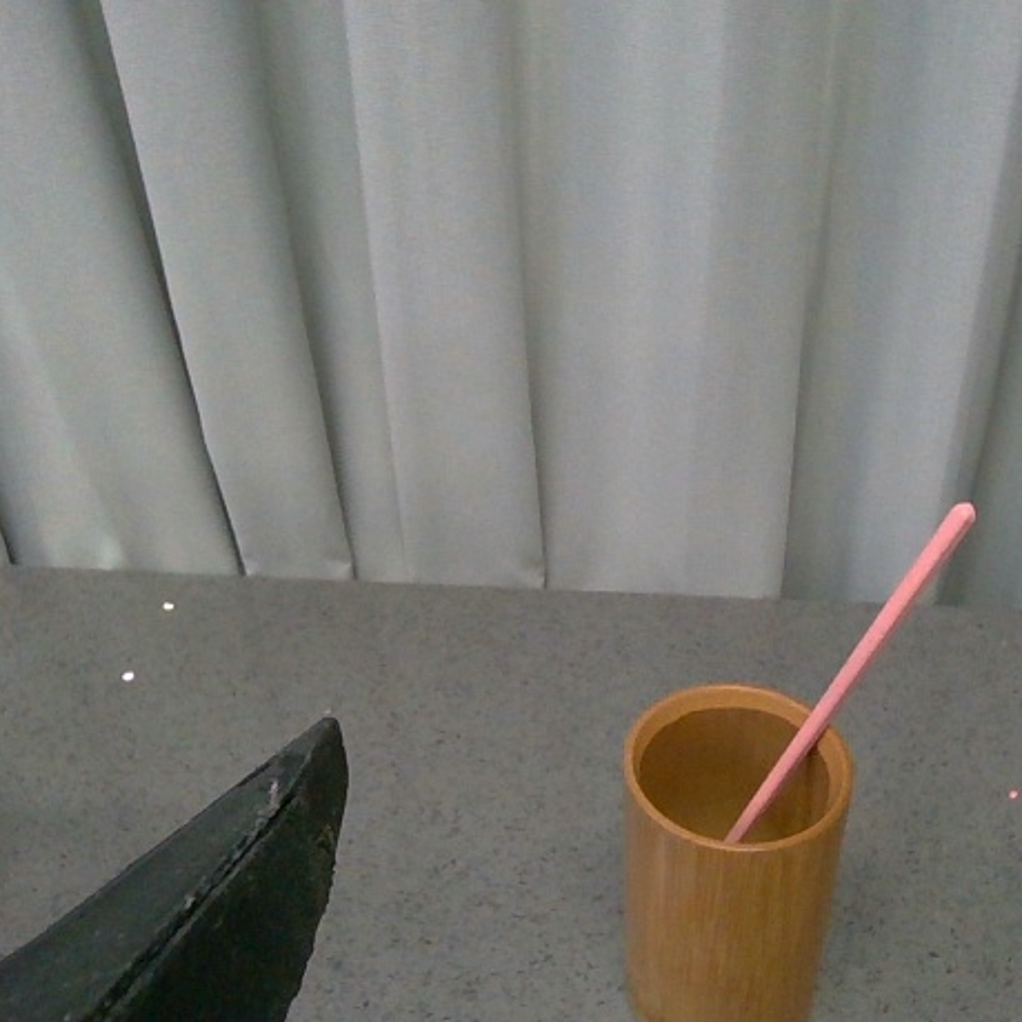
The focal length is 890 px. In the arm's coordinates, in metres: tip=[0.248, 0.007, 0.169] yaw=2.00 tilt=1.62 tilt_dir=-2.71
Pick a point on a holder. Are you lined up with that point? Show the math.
Holder: at (734, 923)
Where the gripper would land if it went straight down: below the image
Gap right in the image ≈ 0.024 m
Gap up in the image ≈ 0.127 m
Image right, in the arm's axes = (cos(yaw), sin(yaw)) = (cos(2.00), sin(2.00)) = (-0.416, 0.909)
Image up, in the arm's axes = (-sin(yaw), cos(yaw)) = (-0.909, -0.416)
Move = gap right × image right + gap up × image up = 0.024 × (-0.416, 0.909) + 0.127 × (-0.909, -0.416) = (-0.125, -0.031) m
New position = tip + move = (0.248, 0.007) + (-0.125, -0.031) = (0.123, -0.024) m
Length of the move = √((-0.125)² + (-0.031)²) = 0.129 m
Lined up (within 0.02 m)? 0.129 ≥ 0.02, so no
